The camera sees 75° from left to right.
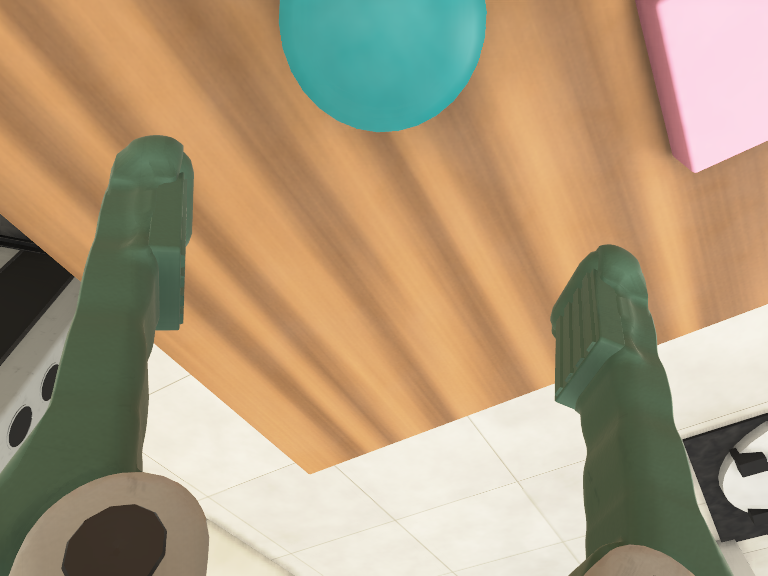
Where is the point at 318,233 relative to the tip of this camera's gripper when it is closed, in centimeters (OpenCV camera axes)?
(-3.7, -1.6, 13.7)

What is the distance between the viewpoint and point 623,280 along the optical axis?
0.408 feet

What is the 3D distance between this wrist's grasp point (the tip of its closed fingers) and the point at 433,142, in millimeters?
123

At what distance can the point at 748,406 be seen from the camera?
1.551 meters

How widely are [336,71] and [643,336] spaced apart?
0.121 meters

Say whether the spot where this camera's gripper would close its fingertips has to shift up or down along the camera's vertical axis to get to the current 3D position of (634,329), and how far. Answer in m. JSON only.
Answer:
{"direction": "down", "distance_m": 0.023}

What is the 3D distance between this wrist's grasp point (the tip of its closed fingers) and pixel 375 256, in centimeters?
14.6

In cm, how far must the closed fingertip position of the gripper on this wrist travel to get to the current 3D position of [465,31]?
7.5

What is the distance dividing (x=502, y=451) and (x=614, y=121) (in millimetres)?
1594

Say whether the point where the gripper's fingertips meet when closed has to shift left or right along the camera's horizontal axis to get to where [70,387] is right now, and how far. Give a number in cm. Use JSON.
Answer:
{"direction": "left", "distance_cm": 4.3}

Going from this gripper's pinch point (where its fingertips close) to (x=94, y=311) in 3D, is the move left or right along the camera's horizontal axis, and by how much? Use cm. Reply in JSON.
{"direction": "left", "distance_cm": 4.7}

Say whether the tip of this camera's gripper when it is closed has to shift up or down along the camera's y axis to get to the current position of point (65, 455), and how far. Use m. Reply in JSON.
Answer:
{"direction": "down", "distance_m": 0.033}

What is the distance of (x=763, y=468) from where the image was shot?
161.1cm

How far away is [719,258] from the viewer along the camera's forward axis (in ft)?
0.931

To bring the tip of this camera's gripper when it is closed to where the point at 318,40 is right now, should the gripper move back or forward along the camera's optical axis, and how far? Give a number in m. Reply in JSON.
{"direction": "forward", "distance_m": 0.023}

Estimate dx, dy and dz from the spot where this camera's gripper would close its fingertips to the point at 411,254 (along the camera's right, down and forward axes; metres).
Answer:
(0.014, -0.005, 0.145)

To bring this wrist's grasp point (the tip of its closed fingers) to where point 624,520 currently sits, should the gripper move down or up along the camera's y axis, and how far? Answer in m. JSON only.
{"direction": "down", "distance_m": 0.049}

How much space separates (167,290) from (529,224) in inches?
8.37

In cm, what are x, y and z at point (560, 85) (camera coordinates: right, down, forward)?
(8.0, -9.1, 22.7)

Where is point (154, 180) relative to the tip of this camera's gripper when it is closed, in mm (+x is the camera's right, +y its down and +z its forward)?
(-50, -10, -28)
